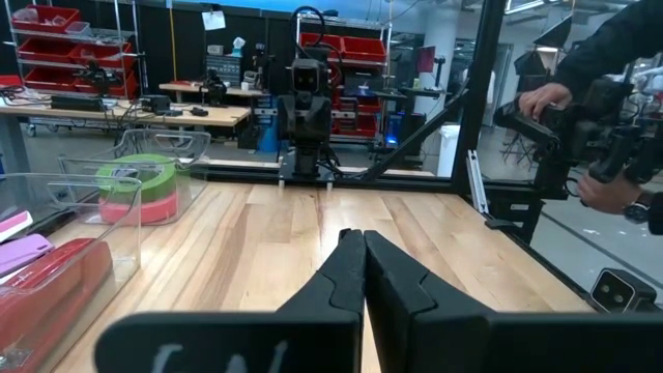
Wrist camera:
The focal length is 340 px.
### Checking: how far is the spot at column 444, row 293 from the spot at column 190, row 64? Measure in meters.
5.468 m.

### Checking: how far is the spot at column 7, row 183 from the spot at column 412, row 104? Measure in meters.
4.258 m.

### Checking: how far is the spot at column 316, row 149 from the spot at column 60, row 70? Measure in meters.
5.276 m.

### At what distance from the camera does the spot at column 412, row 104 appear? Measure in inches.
169.1 in.

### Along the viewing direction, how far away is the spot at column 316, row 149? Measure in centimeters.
74.8 cm.

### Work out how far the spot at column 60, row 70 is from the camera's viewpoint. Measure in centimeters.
435.7 cm.

